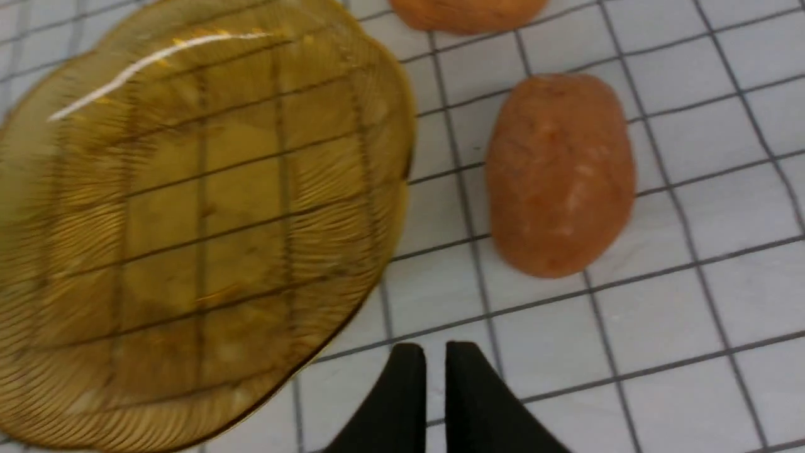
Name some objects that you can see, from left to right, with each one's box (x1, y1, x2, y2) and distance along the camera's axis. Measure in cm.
amber glass plate: [0, 0, 415, 452]; 32.3 cm
orange potato: [486, 75, 636, 277]; 22.9 cm

